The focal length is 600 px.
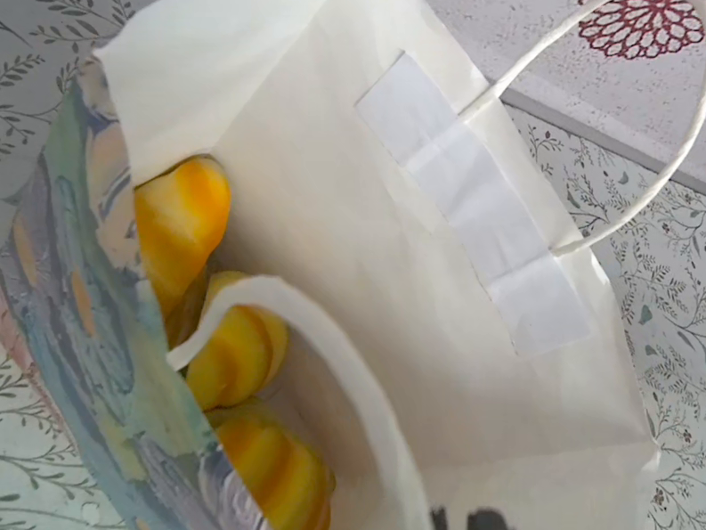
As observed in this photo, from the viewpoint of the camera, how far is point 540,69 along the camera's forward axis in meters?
0.658

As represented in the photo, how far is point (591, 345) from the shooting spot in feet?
0.743

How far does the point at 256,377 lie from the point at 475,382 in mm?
124

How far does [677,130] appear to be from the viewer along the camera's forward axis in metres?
0.741

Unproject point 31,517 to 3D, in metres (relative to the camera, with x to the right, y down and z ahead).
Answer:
(-0.162, 0.120, 0.360)

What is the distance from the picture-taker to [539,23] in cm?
58.9

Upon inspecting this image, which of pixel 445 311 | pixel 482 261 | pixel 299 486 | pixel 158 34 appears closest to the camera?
pixel 158 34

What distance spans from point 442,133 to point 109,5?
12.61 inches

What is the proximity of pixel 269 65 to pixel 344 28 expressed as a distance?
48mm

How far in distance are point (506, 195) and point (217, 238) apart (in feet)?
0.583

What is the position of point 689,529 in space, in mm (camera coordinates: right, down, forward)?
(361, 265, 611)

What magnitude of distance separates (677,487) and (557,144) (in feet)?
1.248

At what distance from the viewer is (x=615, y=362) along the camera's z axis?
0.220 metres

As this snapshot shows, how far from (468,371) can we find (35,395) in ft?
0.792

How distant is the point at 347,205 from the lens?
292 mm

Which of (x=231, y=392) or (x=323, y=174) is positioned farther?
(x=231, y=392)

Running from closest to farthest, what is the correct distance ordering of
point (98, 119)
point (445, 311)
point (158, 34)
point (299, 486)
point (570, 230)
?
point (98, 119)
point (158, 34)
point (570, 230)
point (445, 311)
point (299, 486)

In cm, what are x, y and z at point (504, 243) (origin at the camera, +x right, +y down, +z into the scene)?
(6.2, -0.9, 23.9)

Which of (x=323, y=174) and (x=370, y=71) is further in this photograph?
(x=323, y=174)

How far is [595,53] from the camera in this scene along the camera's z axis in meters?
0.624

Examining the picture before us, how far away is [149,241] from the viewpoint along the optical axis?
322 millimetres

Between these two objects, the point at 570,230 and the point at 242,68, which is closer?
the point at 570,230

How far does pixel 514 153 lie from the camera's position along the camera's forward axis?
22.0 cm
